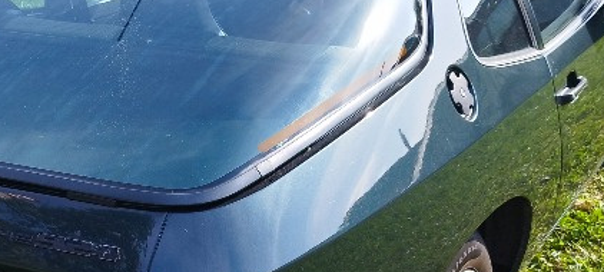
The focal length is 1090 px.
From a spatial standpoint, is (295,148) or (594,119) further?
(594,119)

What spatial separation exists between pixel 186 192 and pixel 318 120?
15.1 inches

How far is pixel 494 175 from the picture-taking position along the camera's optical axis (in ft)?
8.96

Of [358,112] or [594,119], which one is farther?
[594,119]

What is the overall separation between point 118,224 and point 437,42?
1034mm

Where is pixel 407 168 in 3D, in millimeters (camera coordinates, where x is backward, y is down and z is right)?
(-2341, 69, 220)

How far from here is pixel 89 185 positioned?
1.94 metres

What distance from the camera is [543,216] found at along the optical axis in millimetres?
3246

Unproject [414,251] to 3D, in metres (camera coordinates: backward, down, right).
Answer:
(-2.36, 0.25, 0.24)

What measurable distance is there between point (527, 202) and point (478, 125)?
51 cm

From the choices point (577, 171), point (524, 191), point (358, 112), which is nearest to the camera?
point (358, 112)

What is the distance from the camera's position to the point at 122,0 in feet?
8.94

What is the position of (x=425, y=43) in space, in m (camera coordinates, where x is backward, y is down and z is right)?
(-2.58, -0.21, 0.28)

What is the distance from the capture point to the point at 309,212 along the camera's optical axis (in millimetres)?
2040

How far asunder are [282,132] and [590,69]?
1.67 metres

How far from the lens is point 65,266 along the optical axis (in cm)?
188

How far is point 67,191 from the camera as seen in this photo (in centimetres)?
195

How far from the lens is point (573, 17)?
3.56 metres

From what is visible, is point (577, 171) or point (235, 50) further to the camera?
point (577, 171)

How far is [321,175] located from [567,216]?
242 centimetres

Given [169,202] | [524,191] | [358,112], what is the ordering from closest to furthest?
[169,202]
[358,112]
[524,191]

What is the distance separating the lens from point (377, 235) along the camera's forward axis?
221 cm

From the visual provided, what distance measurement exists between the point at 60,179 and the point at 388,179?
690mm
